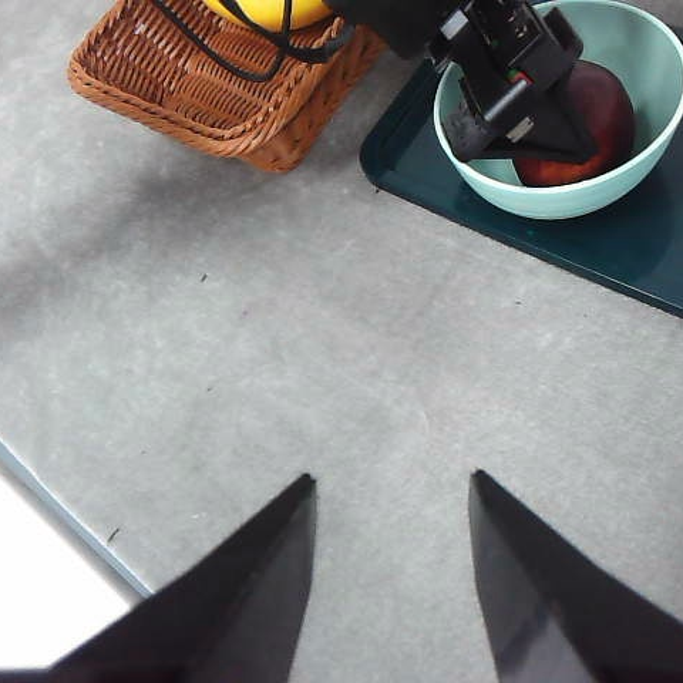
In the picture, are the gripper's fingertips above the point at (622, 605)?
yes

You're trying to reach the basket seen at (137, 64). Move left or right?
left

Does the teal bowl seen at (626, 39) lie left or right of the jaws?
right

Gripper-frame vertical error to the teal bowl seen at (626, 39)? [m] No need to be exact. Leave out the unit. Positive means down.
-0.10

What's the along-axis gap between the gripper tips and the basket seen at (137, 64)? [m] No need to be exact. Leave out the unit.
0.40

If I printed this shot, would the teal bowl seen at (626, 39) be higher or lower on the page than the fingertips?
higher

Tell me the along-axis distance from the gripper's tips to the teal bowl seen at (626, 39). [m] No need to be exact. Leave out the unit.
0.26

